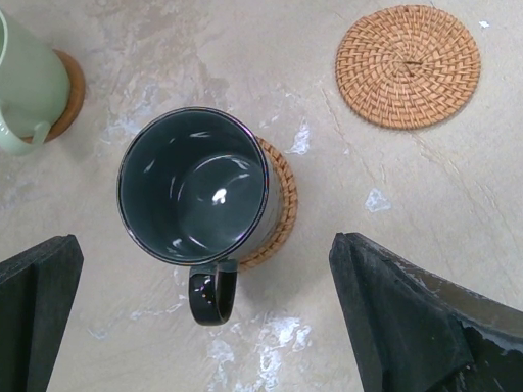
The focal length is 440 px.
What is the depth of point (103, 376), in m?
0.33
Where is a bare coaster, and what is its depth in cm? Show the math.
Pixel: (409, 54)
Edges: (338, 82), (478, 51)
Size in pixels = sqrt((478 - 338)^2 + (82 - 51)^2) = 143 px
Physical size ≈ 9.9 cm
Distance from the camera = focal length * physical size / size in pixels = 440 * 9.9 / 143 = 30.5 cm
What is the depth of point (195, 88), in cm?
36.2
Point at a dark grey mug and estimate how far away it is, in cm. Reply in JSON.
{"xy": [200, 203], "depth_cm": 32.8}
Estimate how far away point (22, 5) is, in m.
0.43
